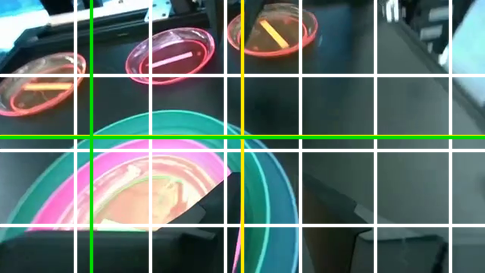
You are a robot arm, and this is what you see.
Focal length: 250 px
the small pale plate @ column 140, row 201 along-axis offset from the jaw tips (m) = 0.11
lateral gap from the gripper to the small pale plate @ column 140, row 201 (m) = left by 0.11
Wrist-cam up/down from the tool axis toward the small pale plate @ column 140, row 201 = down
